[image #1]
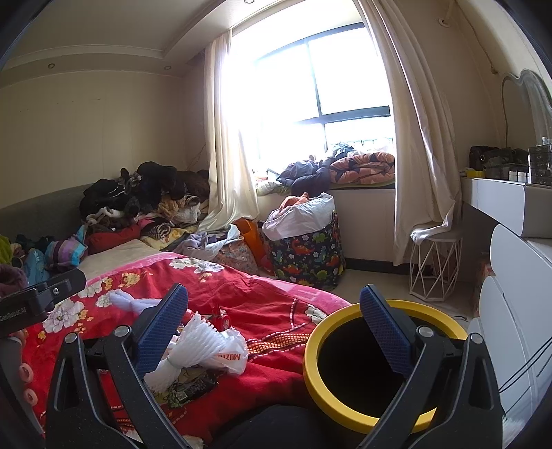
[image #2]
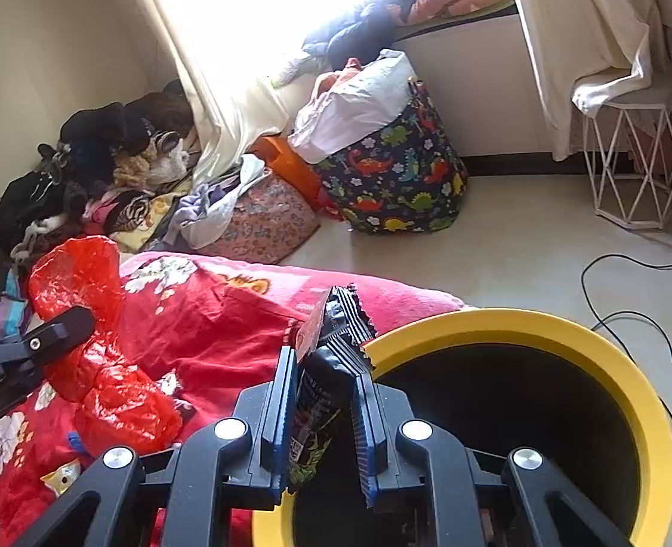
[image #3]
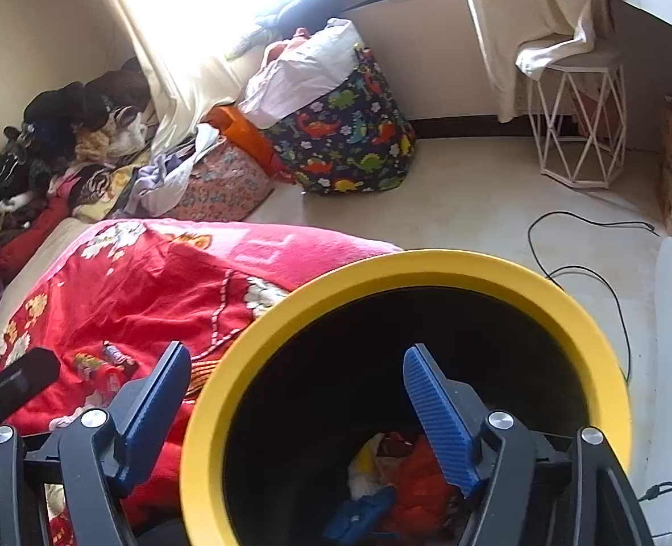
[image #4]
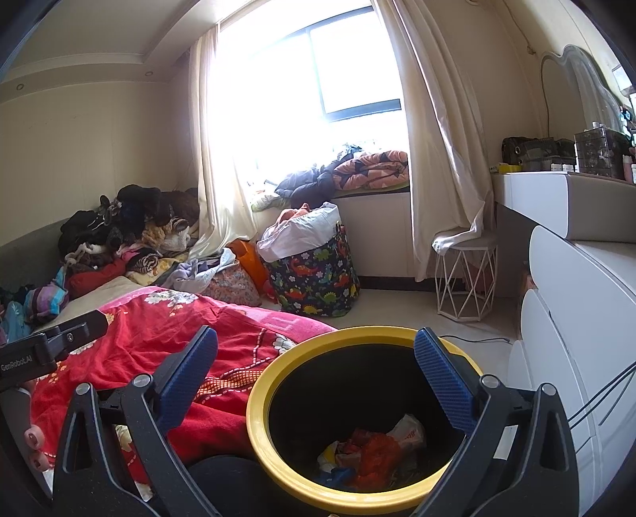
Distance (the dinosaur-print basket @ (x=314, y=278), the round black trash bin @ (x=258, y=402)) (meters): 1.1
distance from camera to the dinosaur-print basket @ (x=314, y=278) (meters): 1.3
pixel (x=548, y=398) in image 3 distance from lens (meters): 0.2
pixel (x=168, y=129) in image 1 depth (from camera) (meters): 2.3
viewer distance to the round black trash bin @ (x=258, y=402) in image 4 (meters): 0.2
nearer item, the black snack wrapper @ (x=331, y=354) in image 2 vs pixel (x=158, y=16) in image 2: black snack wrapper @ (x=331, y=354) in image 2
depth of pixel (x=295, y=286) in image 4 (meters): 1.3
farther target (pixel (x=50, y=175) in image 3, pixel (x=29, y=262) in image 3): pixel (x=50, y=175) in image 3
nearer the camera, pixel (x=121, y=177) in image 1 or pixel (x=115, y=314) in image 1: pixel (x=115, y=314) in image 1
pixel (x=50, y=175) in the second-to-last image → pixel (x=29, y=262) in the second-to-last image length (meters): 0.5
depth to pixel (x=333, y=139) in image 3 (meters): 1.1
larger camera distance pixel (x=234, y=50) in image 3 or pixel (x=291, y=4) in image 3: pixel (x=234, y=50) in image 3
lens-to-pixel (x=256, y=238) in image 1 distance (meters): 1.8
